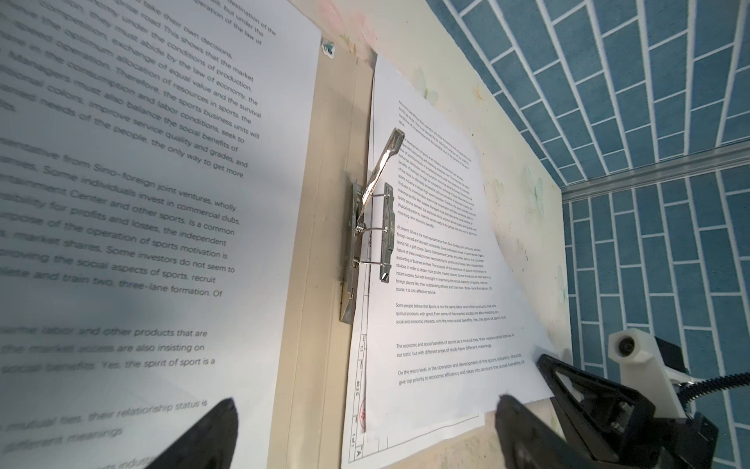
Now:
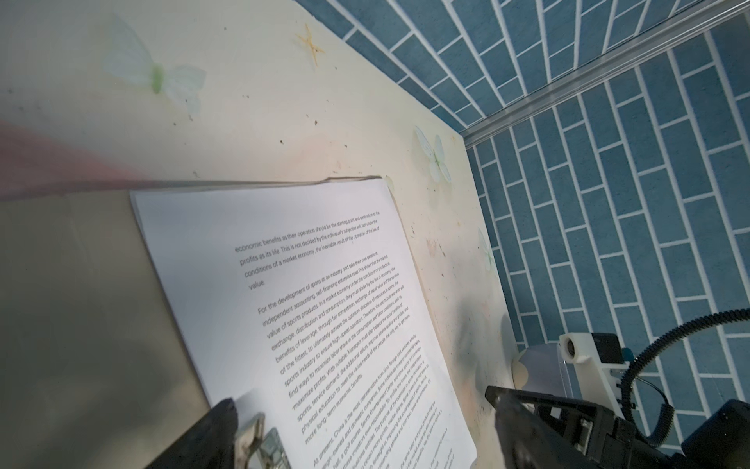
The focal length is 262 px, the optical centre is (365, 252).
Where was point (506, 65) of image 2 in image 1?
[614, 137]
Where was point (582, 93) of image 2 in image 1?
[691, 177]
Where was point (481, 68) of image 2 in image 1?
[590, 136]
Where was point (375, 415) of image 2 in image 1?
[472, 300]
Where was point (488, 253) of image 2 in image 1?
[563, 290]
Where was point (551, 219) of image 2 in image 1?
[636, 281]
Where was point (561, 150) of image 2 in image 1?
[659, 222]
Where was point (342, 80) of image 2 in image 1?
[489, 118]
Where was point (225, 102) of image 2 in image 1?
[445, 111]
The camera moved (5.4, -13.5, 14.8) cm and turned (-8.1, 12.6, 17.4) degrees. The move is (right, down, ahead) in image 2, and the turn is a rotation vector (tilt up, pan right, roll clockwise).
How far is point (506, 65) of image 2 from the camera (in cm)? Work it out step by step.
Match in image 1: (614, 137)
Lens distortion: small, but non-square pixels can throw off triangulation
Depth ~ 43.3 cm
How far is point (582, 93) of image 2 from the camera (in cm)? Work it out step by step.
Match in image 1: (691, 177)
Lens distortion: small, but non-square pixels can throw off triangulation
Depth ~ 52.3 cm
